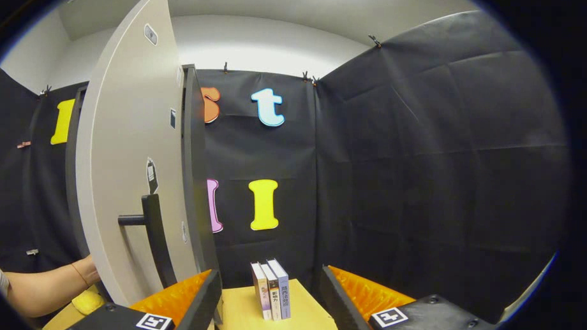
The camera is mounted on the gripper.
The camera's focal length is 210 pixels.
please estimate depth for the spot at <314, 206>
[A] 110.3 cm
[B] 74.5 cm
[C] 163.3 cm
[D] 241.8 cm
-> [A]
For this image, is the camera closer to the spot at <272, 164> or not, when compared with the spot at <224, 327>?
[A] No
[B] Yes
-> [A]
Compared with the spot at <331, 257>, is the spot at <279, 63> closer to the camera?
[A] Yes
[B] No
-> [B]
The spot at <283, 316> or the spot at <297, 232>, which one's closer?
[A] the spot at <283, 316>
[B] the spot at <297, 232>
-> [A]
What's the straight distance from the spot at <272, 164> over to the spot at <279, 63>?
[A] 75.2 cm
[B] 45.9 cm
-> [A]
